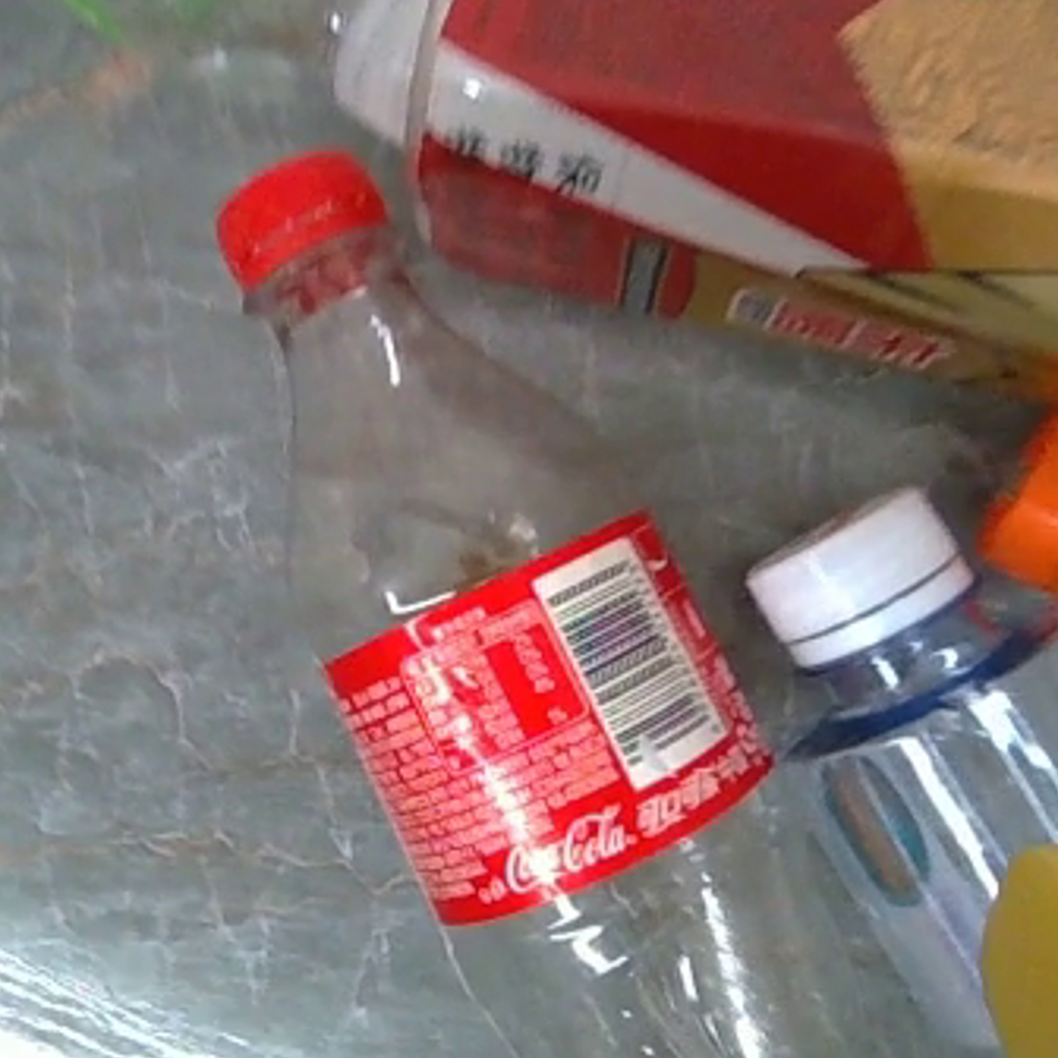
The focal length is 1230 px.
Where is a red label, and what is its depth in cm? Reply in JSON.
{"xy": [543, 722], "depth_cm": 17.9}
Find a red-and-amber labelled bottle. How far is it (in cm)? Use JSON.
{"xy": [858, 140], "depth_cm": 17.5}
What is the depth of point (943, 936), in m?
0.194
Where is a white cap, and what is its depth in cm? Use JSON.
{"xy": [886, 612], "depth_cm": 19.0}
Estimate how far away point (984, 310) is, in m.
0.183
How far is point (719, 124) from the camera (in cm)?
17.9
